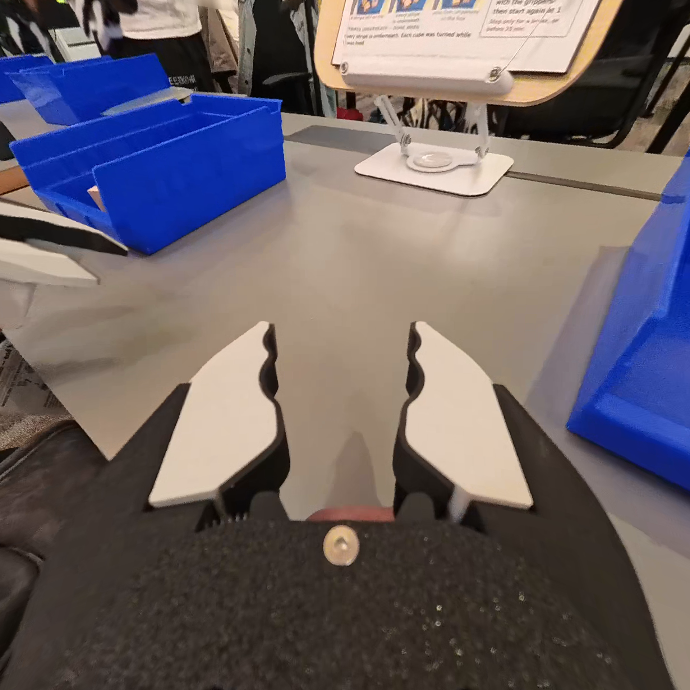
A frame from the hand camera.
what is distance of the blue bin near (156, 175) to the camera 326 millimeters
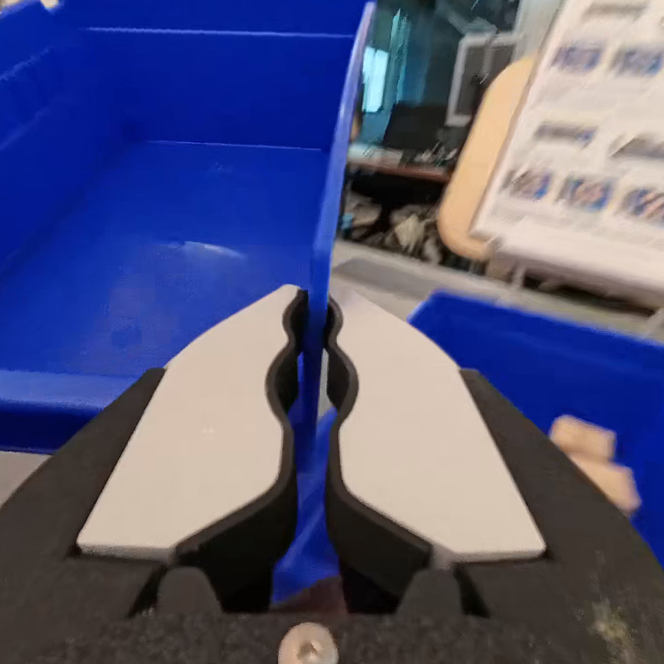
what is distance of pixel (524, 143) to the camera 525 millimeters
